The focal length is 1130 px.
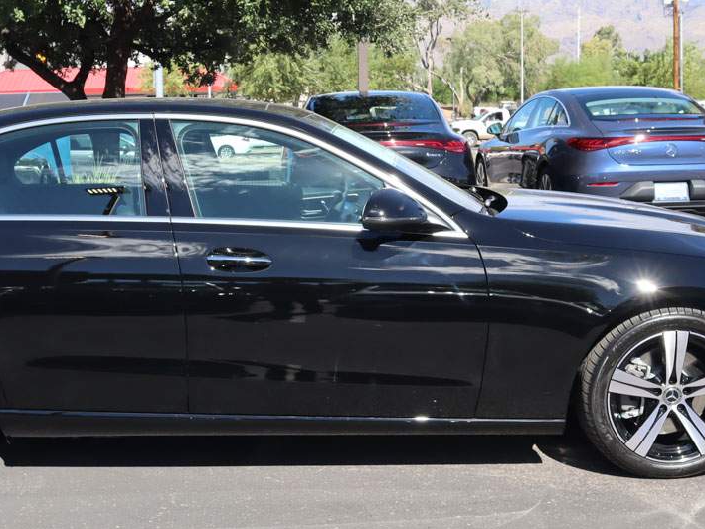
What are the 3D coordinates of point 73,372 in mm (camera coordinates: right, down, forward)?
(-1114, 432, 4451)

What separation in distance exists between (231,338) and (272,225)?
475 millimetres

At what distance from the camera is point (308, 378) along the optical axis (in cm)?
446

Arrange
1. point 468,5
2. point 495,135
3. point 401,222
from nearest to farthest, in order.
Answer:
1. point 401,222
2. point 495,135
3. point 468,5

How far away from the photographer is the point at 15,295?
438 centimetres

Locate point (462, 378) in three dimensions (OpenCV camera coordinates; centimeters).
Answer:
(43, 45, 452)

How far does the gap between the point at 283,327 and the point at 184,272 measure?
443 millimetres

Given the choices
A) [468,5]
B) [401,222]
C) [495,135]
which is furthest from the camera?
[468,5]

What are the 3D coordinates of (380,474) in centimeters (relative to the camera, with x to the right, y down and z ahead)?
(11, 87, 474)

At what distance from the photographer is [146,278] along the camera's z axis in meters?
4.39

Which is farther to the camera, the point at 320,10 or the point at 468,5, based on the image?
the point at 468,5

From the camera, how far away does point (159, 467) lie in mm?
4818

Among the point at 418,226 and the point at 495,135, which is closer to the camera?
the point at 418,226

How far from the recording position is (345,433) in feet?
15.0

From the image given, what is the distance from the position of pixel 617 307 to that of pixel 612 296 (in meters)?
0.05

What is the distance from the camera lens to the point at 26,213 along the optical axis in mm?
4520

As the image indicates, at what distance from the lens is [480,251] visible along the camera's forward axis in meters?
4.50

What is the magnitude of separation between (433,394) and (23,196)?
1.84 m

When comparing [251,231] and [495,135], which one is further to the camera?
[495,135]

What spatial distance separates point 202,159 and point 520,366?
4.98ft

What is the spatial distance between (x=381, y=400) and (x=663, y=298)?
3.83 ft

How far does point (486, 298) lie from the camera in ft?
14.7

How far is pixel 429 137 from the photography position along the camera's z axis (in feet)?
36.9
